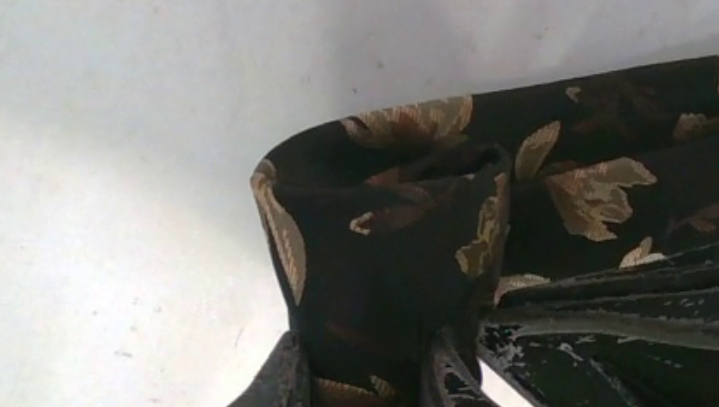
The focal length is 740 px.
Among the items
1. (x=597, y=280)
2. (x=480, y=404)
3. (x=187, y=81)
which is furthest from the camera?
(x=187, y=81)

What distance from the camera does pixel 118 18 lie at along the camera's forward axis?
16.9cm

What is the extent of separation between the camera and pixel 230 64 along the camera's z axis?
17.5 centimetres

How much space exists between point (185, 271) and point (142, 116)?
4.0cm

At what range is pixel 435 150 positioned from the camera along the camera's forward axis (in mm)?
173

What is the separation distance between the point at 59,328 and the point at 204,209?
0.048 m

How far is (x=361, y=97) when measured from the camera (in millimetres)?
181

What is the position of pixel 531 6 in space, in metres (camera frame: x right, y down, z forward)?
(0.041, -0.047, 0.180)

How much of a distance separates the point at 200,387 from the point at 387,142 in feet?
0.278

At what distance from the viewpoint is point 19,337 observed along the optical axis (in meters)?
0.186

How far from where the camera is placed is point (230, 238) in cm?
18.6

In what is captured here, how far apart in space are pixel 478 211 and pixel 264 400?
0.051m

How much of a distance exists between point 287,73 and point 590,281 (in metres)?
0.084

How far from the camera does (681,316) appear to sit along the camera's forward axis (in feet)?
0.389

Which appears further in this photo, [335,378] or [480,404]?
[335,378]

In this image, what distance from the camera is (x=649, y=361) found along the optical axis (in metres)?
0.130

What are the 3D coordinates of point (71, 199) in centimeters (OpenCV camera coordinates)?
(-6.8, -0.1, 17.9)

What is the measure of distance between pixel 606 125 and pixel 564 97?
0.013 metres

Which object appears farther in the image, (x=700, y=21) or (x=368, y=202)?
(x=700, y=21)

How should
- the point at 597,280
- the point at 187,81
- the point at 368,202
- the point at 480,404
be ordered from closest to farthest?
the point at 480,404 → the point at 368,202 → the point at 597,280 → the point at 187,81

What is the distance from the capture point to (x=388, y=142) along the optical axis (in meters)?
0.168

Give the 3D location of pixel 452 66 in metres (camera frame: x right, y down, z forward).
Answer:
(0.023, -0.033, 0.182)
